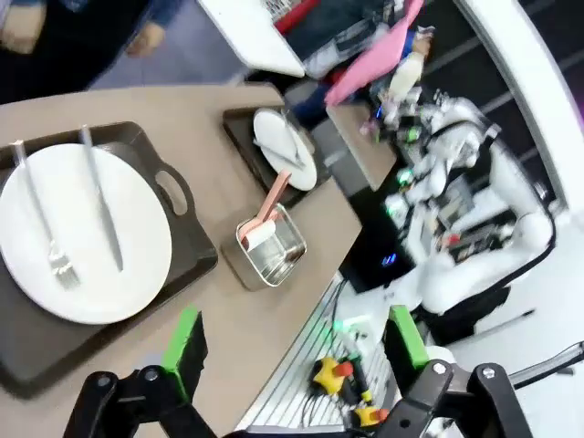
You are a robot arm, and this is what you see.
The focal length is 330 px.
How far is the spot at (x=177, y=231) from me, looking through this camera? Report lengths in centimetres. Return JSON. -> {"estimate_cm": 52.0}
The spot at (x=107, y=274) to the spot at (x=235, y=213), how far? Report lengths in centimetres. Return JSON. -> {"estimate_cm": 31.7}
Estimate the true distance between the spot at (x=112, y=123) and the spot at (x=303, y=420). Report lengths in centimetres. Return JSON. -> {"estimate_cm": 77.6}
